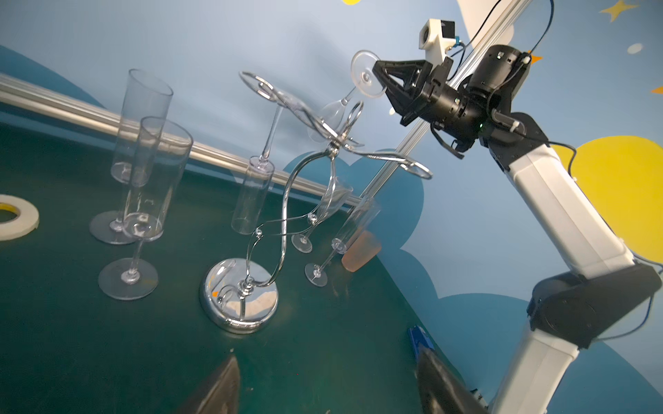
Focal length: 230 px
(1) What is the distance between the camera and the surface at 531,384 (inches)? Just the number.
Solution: 13.3
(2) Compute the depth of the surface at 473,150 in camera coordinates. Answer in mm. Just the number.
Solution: 762
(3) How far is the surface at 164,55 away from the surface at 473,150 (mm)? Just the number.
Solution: 856
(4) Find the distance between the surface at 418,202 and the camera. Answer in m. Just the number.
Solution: 0.877
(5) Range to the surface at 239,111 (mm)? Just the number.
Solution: 568
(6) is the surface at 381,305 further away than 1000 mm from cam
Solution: No
